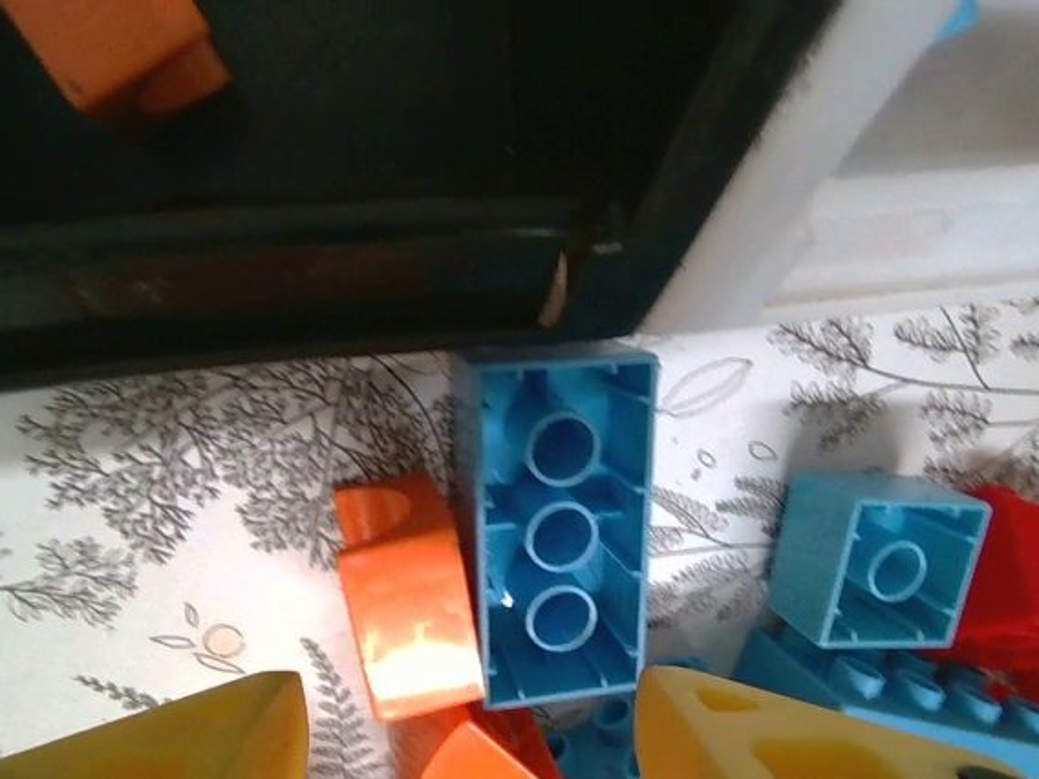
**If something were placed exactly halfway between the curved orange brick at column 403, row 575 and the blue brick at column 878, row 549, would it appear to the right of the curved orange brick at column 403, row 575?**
yes

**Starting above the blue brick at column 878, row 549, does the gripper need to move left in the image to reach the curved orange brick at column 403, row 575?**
yes

